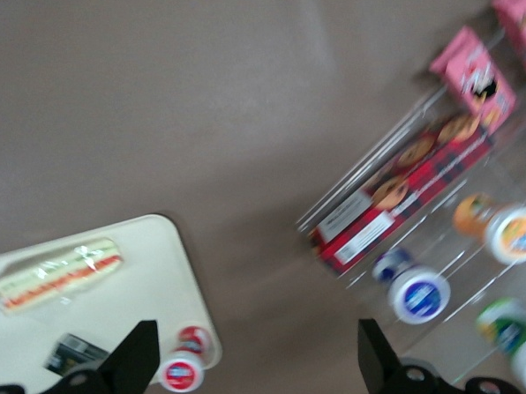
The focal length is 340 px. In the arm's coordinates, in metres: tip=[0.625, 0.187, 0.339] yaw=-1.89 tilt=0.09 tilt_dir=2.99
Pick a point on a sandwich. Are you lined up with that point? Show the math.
Sandwich: pixel (57, 274)
Going straight down, the gripper lands at: (273, 191)
Error right in the picture ≈ -0.284 m
Error up in the picture ≈ -0.093 m
Picture right, in the arm's axes = (cos(yaw), sin(yaw)) = (cos(-1.89), sin(-1.89)) = (-0.314, -0.949)
Picture up, in the arm's axes = (-sin(yaw), cos(yaw)) = (0.949, -0.314)
Move = error right * picture right + error up * picture up = -0.284 * (-0.314, -0.949) + (-0.093) * (0.949, -0.314) = (0.001, 0.299) m
Goal = tip + move = (0.625, 0.187) + (0.001, 0.299) = (0.626, 0.486) m
Length of the move = sqrt(0.001^2 + 0.299^2) = 0.299 m
Lined up (within 0.02 m)? 0.299 >= 0.02, so no
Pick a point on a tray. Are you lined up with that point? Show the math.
Tray: pixel (138, 294)
Going straight down, the gripper lands at: (273, 191)
Error right in the picture ≈ -0.211 m
Error up in the picture ≈ -0.156 m
Picture right, in the arm's axes = (cos(yaw), sin(yaw)) = (cos(-1.89), sin(-1.89)) = (-0.314, -0.949)
Picture up, in the arm's axes = (-sin(yaw), cos(yaw)) = (0.949, -0.314)
Move = error right * picture right + error up * picture up = -0.211 * (-0.314, -0.949) + (-0.156) * (0.949, -0.314) = (-0.082, 0.249) m
Goal = tip + move = (0.625, 0.187) + (-0.082, 0.249) = (0.543, 0.436) m
Length of the move = sqrt((-0.082)^2 + 0.249^2) = 0.262 m
Lined up (within 0.02 m)? 0.262 >= 0.02, so no
